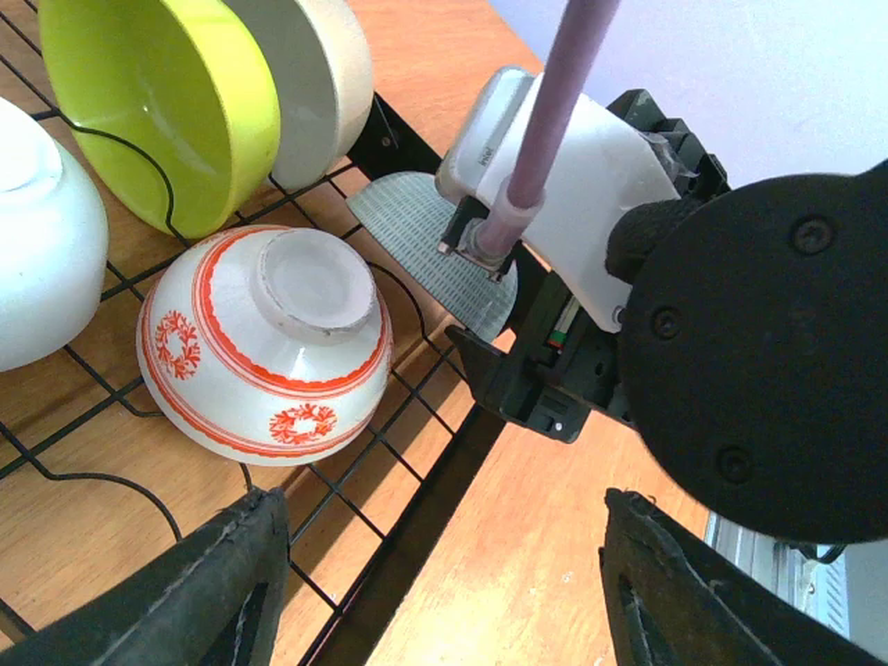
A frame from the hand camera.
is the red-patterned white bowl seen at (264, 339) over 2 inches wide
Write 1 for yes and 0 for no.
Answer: 1
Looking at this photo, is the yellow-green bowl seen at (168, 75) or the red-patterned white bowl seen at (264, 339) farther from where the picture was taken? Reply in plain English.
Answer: Comparing the red-patterned white bowl seen at (264, 339) and the yellow-green bowl seen at (168, 75), the more distant object is the yellow-green bowl.
